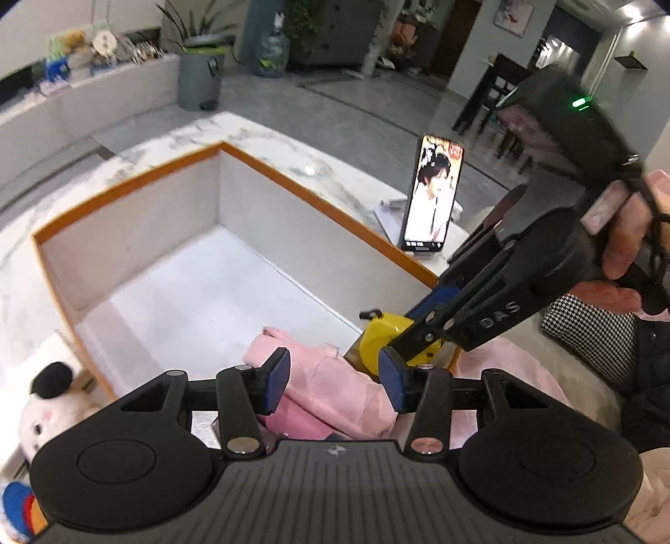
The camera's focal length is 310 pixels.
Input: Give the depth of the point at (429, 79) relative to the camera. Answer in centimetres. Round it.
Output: 363
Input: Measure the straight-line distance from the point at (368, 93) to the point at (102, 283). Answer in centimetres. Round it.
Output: 279
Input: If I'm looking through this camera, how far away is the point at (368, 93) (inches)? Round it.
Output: 96
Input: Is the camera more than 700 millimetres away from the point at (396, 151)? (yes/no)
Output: yes
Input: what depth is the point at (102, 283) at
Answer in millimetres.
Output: 251
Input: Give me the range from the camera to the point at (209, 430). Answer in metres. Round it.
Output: 0.21
